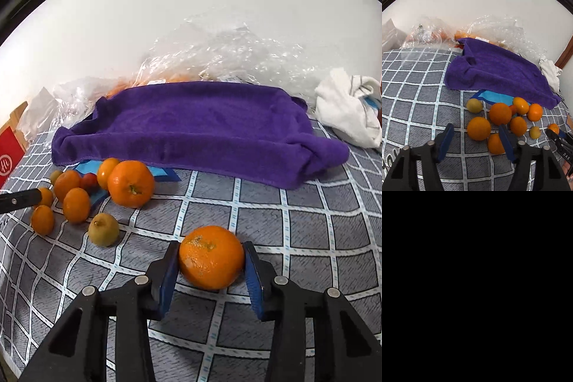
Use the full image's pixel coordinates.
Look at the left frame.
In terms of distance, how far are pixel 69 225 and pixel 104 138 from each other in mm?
108

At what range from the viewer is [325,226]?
118 mm

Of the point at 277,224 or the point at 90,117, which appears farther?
the point at 90,117

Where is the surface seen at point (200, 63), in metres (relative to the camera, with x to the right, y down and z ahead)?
(0.014, -0.306, 0.357)

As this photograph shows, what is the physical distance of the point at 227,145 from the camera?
0.156 m

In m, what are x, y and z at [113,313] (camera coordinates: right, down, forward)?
(-0.037, 0.054, 0.063)

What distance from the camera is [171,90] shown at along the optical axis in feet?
1.054

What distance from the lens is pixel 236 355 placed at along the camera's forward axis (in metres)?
0.069

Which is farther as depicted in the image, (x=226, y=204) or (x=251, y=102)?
(x=251, y=102)

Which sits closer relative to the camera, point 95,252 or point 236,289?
point 236,289

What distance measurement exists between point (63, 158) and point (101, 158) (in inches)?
3.24

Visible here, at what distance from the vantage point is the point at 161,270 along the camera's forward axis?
0.275 feet

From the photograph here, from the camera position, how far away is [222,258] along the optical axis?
94 mm

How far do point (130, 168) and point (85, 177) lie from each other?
0.077 metres

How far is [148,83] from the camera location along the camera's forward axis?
37.9cm

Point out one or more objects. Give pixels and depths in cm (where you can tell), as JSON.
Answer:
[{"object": "white cloth", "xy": [352, 109], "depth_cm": 16.1}, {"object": "red box", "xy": [0, 160]}, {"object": "purple towel", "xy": [196, 129]}]

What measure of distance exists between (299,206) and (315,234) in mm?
29

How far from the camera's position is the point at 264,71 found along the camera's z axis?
0.318 meters
